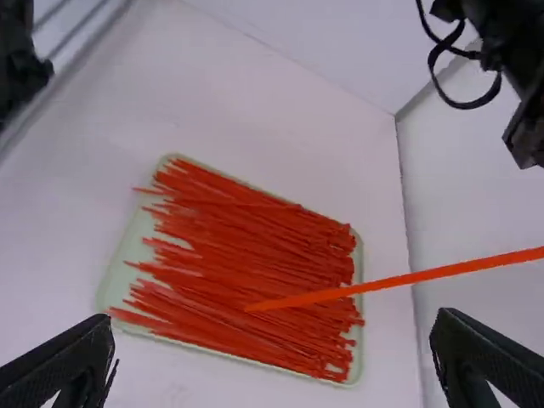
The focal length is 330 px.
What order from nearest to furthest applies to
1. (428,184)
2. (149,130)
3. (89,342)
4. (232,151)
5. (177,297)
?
(89,342)
(177,297)
(149,130)
(232,151)
(428,184)

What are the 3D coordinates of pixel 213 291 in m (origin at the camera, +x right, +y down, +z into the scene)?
(-0.078, 0.111, 0.439)

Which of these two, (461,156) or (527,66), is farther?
(461,156)

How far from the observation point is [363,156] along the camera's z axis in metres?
0.743

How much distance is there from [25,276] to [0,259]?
0.031 meters

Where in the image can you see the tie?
(399, 279)

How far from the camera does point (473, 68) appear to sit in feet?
2.374

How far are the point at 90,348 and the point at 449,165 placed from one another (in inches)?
28.96

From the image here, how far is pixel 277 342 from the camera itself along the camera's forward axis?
0.449 metres

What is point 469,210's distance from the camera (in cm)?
59.9

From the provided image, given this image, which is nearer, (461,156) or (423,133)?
(461,156)

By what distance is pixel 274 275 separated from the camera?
19.36 inches

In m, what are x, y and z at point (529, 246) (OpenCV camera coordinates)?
(0.378, 0.057, 0.485)

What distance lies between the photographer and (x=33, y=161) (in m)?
0.419

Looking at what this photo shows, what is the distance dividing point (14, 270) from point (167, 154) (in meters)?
0.246

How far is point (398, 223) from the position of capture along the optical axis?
0.693 m

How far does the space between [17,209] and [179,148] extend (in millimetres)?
230

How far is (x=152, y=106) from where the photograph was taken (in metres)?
0.544
